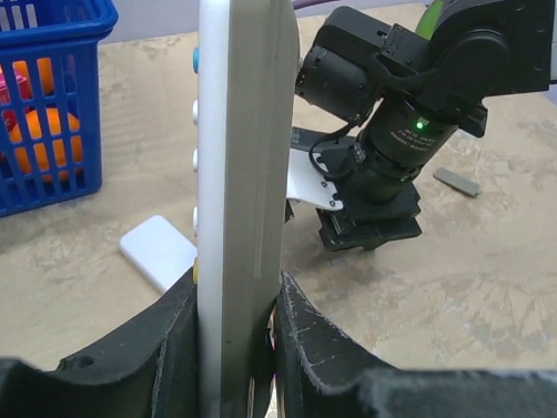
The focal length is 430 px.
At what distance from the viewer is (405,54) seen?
28.6 cm

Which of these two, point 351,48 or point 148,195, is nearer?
point 351,48

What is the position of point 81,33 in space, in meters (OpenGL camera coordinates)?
(-0.139, 0.124, -0.297)

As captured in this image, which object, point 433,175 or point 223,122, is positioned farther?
point 433,175

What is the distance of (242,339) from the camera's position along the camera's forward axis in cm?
10.7

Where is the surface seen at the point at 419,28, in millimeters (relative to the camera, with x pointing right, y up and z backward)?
(224, 287, -685)

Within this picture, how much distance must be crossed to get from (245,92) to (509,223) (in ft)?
1.763

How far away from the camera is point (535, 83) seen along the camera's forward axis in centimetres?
25.2

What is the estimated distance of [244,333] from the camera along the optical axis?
0.106 meters

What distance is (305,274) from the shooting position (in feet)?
1.447

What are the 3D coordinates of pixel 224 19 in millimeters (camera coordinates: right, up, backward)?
(-10, 35, -79)

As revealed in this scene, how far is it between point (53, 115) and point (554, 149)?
0.668m

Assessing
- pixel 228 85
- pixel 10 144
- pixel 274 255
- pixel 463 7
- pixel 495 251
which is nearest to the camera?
pixel 228 85

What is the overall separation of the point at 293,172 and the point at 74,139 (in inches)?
8.17

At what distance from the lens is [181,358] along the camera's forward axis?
8.9 centimetres

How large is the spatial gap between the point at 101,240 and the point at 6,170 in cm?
11.0

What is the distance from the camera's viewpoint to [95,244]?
0.421 m

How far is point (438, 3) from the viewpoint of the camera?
649mm

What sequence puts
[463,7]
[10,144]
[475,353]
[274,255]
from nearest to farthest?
[274,255]
[463,7]
[10,144]
[475,353]

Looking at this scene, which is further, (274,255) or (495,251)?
(495,251)

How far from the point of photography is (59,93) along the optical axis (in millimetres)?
335

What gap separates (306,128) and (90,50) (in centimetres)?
32.1

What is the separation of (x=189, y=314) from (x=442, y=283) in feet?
1.359
